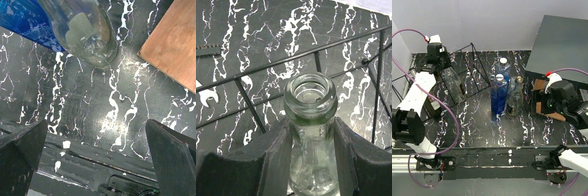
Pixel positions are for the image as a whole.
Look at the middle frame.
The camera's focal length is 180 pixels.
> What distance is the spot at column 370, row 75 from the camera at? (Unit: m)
About 0.39 m from the camera.
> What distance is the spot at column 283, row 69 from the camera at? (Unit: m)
About 0.39 m from the camera.
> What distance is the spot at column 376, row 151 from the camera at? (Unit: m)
About 0.07 m from the camera.
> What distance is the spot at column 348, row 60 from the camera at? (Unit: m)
About 0.39 m from the camera.
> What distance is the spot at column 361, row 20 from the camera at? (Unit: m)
About 0.41 m from the camera.
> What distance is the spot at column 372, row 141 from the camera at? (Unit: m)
About 0.36 m from the camera.
